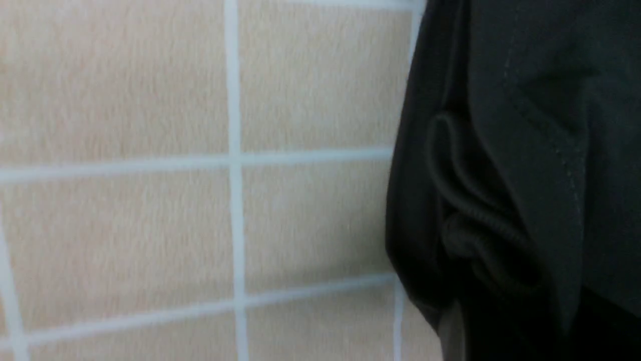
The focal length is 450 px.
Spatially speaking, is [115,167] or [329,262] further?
[329,262]

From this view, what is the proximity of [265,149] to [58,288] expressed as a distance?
0.180ft

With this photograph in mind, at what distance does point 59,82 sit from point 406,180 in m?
0.084

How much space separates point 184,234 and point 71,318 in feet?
0.098

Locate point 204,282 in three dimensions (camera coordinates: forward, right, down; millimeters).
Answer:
(111, -29, 24)

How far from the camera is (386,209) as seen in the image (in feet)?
0.408

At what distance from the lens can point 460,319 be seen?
3.61 inches

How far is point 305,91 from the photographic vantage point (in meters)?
0.110

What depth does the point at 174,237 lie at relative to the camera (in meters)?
0.106

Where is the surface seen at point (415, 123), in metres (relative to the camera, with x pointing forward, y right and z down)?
(0.120, 0.025, -0.017)

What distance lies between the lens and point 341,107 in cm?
11.5

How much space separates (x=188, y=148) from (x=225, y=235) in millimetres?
23

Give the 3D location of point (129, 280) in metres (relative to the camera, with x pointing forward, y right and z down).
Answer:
(0.104, -0.044, 0.022)

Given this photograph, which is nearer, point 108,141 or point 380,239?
point 108,141

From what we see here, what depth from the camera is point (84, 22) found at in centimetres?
9.0

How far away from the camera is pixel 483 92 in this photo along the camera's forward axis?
11.5cm

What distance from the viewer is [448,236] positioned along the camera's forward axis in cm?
11.6

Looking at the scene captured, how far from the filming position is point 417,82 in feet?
0.384

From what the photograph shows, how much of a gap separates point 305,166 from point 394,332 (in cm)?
5.9

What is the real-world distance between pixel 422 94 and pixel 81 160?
82 millimetres

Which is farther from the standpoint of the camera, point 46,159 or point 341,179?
point 341,179
